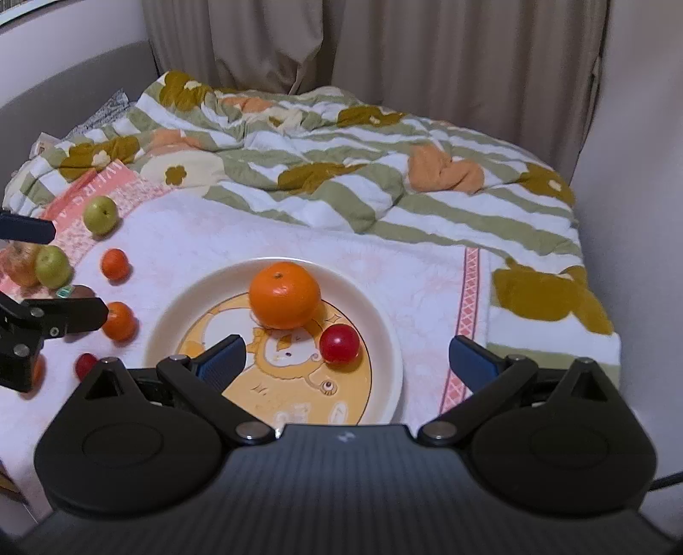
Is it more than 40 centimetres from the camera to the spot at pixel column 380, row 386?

no

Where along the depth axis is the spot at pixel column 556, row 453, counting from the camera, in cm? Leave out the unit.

4.2

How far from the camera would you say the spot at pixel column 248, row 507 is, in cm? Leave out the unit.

3.6

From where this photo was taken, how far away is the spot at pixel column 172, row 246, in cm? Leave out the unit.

34.3

